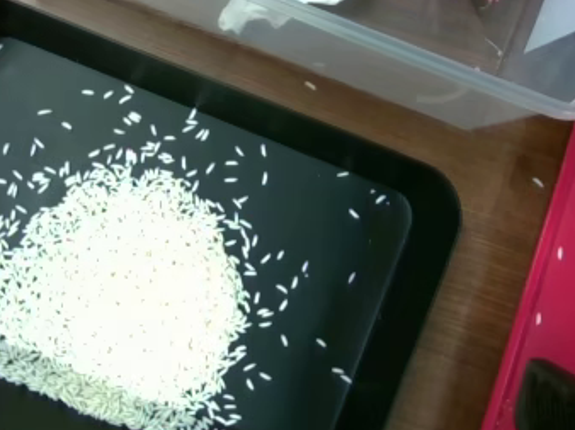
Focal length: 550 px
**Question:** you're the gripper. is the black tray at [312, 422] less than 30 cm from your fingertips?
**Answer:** yes

